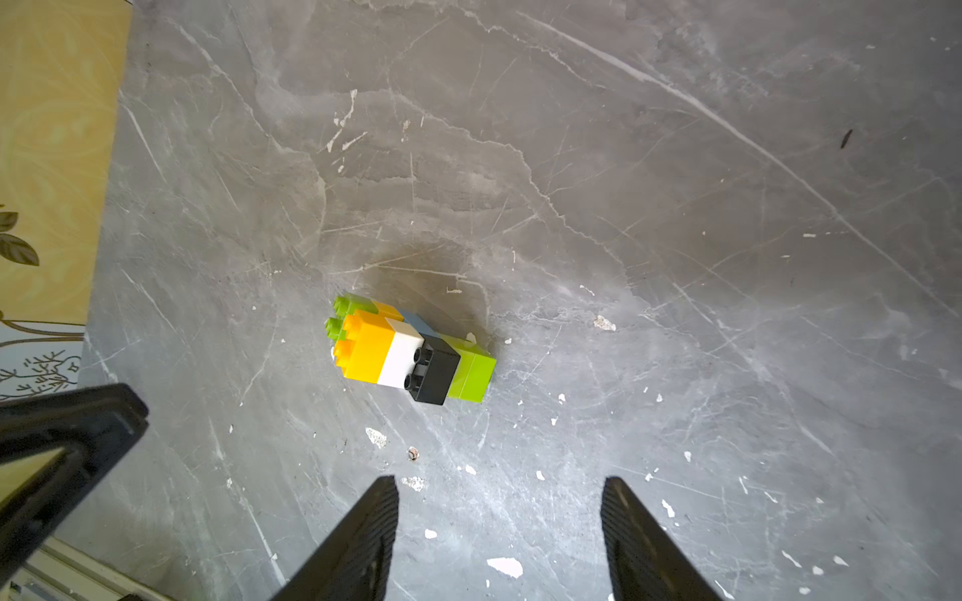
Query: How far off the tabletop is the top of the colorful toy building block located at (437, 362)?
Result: ~7.2 centimetres
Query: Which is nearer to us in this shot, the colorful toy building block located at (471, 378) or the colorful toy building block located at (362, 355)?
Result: The colorful toy building block located at (362, 355)
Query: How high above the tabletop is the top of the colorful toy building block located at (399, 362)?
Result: ~8.0 centimetres
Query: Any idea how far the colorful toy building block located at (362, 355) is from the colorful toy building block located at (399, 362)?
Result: ~2.2 centimetres
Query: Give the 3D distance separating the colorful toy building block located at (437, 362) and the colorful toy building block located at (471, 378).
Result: ~4.1 centimetres
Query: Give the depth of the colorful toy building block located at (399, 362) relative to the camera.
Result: ~20.3 centimetres
